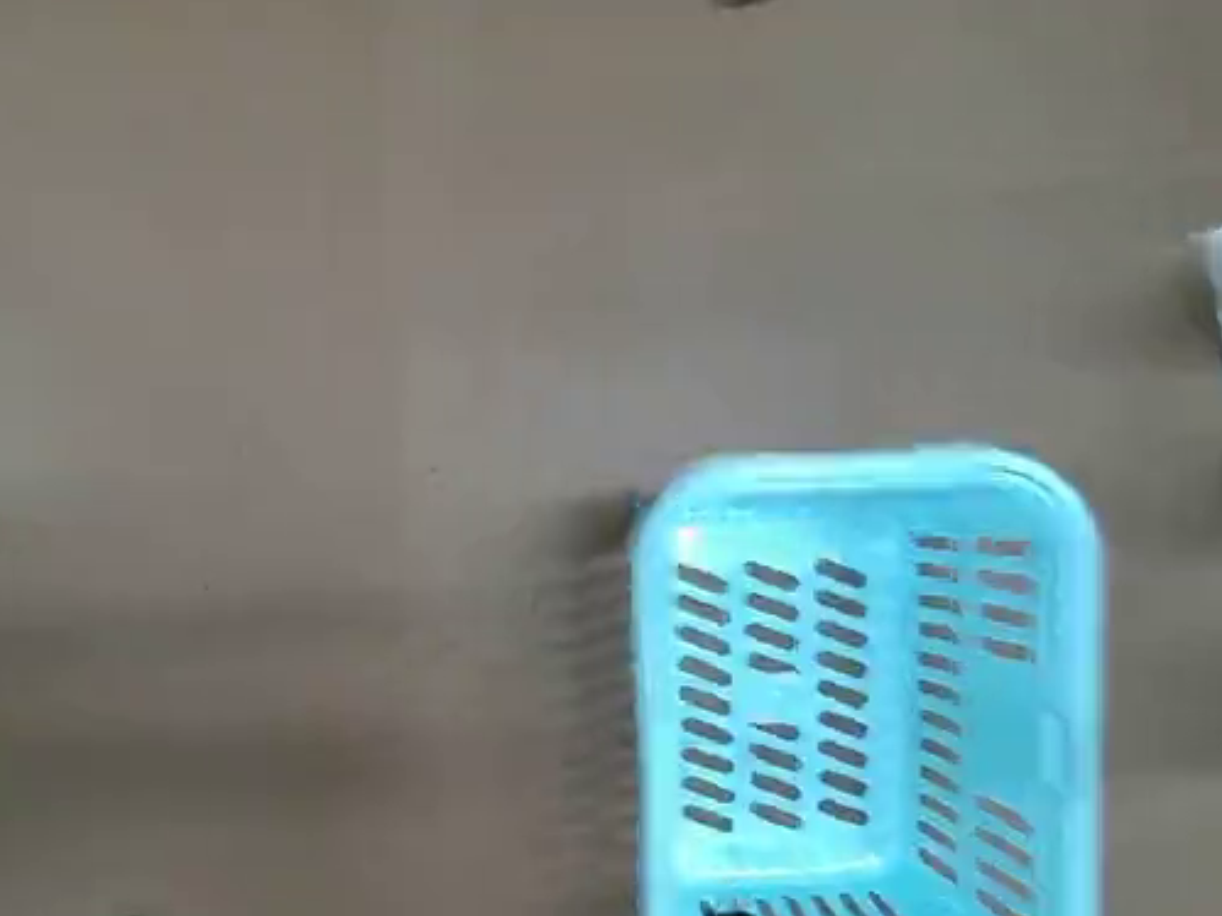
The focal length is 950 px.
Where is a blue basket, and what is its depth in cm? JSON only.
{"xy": [863, 733], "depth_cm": 55.8}
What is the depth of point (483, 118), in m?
0.538
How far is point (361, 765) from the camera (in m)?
0.567
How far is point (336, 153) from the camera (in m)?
0.540
